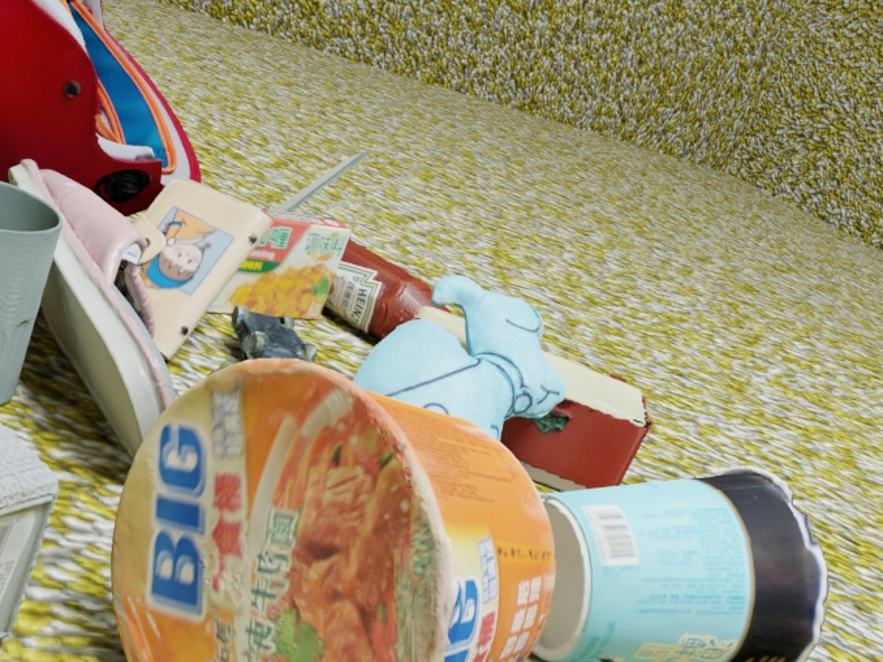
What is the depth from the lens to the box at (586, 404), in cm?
79.9
